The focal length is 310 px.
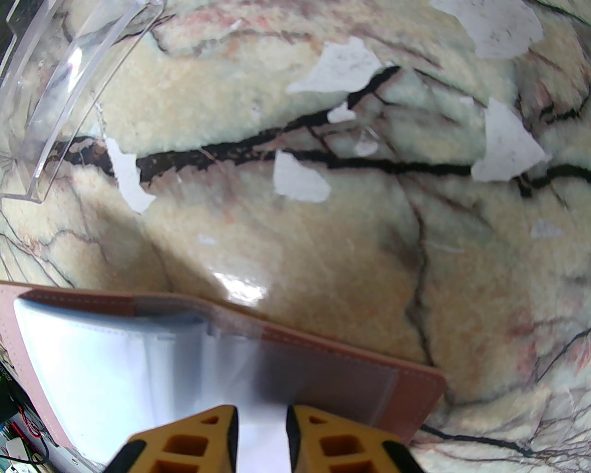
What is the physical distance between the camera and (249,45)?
2.76 inches

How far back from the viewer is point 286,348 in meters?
0.083

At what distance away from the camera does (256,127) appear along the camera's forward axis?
0.076 m

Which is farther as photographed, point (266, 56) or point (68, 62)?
point (68, 62)

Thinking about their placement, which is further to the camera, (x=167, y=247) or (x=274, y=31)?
(x=167, y=247)

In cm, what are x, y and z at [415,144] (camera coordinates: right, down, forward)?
(3.5, -2.2, 6.4)

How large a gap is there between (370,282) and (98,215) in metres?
0.096

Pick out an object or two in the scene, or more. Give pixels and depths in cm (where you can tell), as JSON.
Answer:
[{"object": "holder", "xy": [350, 365], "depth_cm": 7.9}, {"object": "clear box", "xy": [60, 92]}]

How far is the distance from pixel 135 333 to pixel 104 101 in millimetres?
79

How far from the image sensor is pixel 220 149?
8.0 cm

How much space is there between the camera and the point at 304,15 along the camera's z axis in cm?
6.3

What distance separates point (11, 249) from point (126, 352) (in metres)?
0.140

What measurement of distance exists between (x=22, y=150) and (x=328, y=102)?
152mm

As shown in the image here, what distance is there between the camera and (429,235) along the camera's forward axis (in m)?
0.068

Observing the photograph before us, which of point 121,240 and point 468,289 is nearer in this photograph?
point 468,289

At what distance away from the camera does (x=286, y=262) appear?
0.269 feet

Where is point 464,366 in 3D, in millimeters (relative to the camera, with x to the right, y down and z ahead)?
(59, 38, 71)

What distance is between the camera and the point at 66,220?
0.367 feet
